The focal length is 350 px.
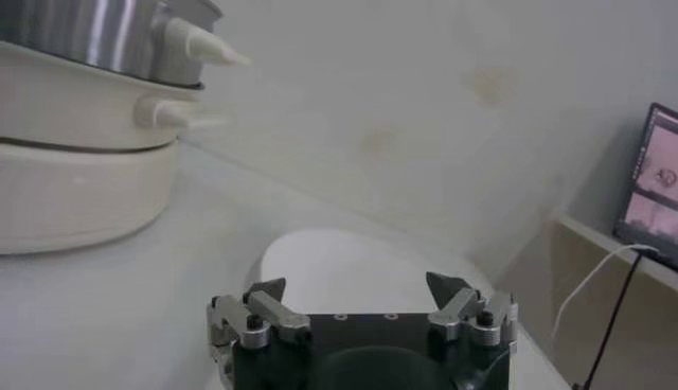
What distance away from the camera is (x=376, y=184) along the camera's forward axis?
694 millimetres

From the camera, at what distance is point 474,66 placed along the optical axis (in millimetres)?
632

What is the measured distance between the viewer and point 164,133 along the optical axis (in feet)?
1.009

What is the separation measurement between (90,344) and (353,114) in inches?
21.28

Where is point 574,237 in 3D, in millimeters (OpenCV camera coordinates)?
(453, 71, 672)

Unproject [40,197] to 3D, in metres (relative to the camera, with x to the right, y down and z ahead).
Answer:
(-0.206, -0.003, 0.237)

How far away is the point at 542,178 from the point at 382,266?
427 mm

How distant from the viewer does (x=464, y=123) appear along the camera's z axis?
661mm

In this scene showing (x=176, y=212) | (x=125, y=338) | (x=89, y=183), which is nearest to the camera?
(x=125, y=338)

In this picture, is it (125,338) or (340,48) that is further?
(340,48)

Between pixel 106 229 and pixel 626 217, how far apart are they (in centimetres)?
76.2

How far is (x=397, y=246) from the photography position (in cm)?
62.0

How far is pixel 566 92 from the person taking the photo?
2.106 ft

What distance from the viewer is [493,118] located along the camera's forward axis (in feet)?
2.157

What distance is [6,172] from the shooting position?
0.217 metres

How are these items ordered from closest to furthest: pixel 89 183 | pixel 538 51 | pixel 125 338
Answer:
pixel 125 338
pixel 89 183
pixel 538 51

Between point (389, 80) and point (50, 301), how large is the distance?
57.7 cm

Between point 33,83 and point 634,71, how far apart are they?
85.1cm

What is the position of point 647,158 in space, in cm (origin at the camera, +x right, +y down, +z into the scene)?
(54.4, -7.6, 61.3)

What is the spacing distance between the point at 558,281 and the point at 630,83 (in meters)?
0.406

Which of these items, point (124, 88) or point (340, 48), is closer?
point (124, 88)

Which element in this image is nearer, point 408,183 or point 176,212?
point 176,212

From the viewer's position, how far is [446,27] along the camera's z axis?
615 mm
